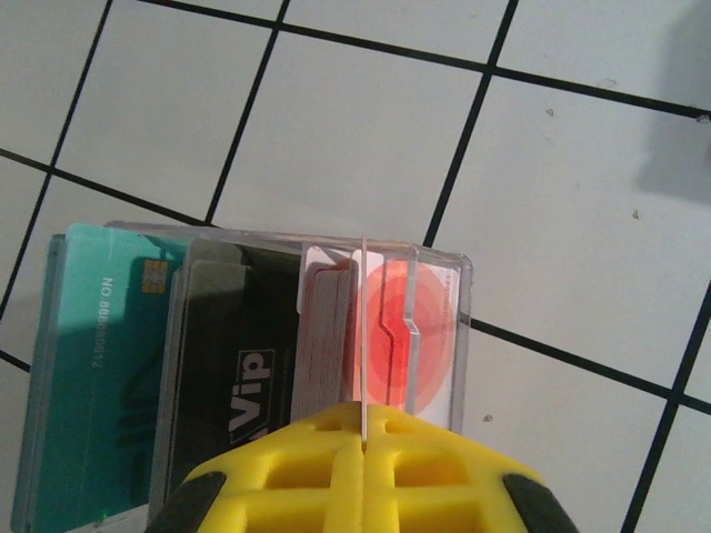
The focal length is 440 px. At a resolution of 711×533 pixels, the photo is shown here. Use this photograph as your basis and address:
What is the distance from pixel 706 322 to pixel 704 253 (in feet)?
0.080

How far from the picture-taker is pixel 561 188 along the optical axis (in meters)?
0.168

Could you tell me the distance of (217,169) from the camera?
20.6cm

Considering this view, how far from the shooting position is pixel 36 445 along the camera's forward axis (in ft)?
0.395

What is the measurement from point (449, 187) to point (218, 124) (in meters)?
0.113

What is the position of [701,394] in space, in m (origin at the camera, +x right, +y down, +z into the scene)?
(0.121, 0.044, 0.151)

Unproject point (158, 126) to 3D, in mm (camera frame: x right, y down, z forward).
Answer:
(-96, -71, 216)

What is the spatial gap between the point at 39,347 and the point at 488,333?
0.488 feet

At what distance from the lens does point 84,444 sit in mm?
128

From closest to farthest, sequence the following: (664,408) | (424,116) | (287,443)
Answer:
(287,443) < (664,408) < (424,116)

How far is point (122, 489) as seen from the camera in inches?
5.39

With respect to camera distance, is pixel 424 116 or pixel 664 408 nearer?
pixel 664 408

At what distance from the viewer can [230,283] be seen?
0.454 ft

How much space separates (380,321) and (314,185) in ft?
0.271

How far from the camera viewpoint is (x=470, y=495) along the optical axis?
0.059 m

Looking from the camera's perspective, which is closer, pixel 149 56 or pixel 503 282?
pixel 503 282

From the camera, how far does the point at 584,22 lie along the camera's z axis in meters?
0.171

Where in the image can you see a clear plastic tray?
(459, 323)
